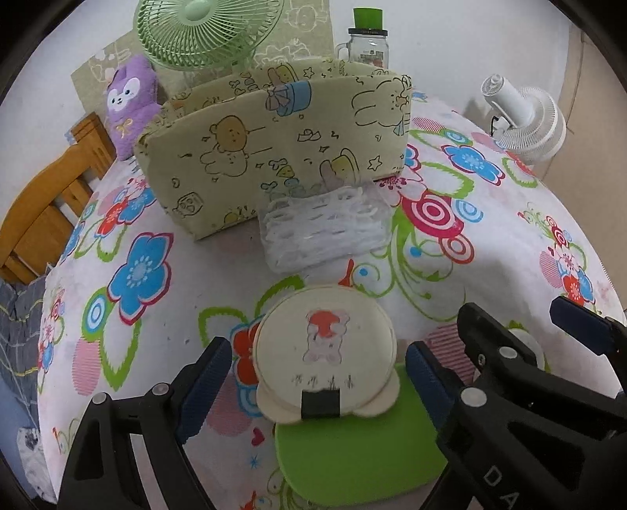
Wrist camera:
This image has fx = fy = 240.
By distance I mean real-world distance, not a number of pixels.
**Question:** Can you estimate how far pixel (x=405, y=139) is from pixel (x=481, y=135)?
**Answer:** Best guess: 0.232m.

**Question:** Measure the straight-line distance from pixel (x=183, y=201) to pixel (x=146, y=342).
**Answer:** Close to 0.104m.

**Question:** How far is pixel (x=481, y=135) beyond pixel (x=405, y=139) as seen from the camera?
**Answer:** My estimate is 0.097m.

**Question:** How far is pixel (x=146, y=342) from me, looking through this camera?
**Answer:** Its depth is about 0.138m.

**Question:** Next, the distance between pixel (x=327, y=471) and pixel (x=370, y=88).
**Answer:** Around 0.221m, point to point.

**Question:** Does pixel (x=327, y=471) or pixel (x=381, y=199) sit farther from the camera?
**Answer:** Pixel (x=381, y=199), I'd say.

**Question:** I'd like the distance from the camera to pixel (x=370, y=88).
**Answer:** It's about 0.119m away.

